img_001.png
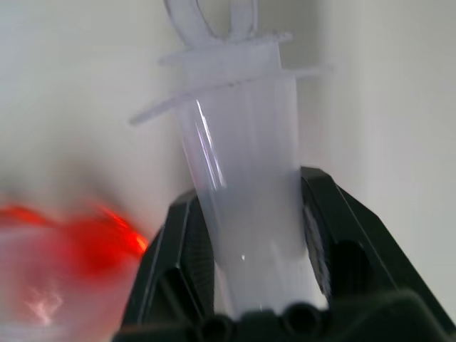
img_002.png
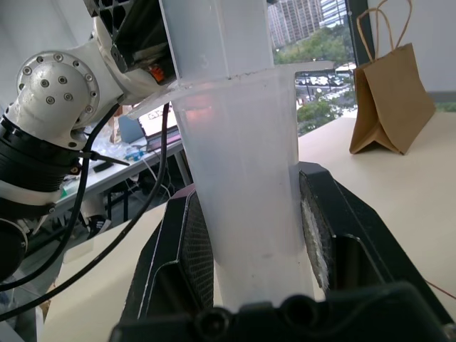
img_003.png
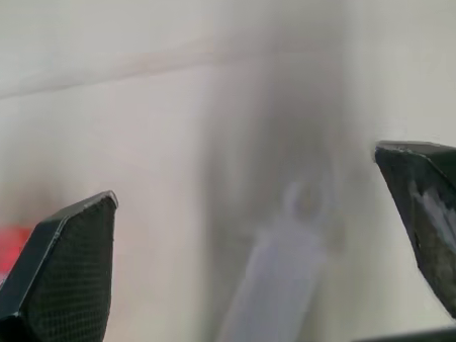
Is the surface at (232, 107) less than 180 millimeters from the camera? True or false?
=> False.
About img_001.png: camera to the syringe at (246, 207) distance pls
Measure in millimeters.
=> 78 millimeters or so.
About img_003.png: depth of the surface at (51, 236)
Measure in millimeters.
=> Its depth is about 72 millimeters.
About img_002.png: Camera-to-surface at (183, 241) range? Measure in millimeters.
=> Somewhere near 67 millimeters.
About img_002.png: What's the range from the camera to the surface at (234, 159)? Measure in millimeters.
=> 75 millimeters.
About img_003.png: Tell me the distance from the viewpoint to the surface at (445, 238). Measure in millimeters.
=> Maybe 73 millimeters.
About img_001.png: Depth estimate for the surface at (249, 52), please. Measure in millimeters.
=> It's about 74 millimeters away.
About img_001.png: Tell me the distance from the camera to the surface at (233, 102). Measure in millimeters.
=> Looks like 71 millimeters.
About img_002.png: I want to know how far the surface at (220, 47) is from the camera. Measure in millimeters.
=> The surface at (220, 47) sits about 72 millimeters away.
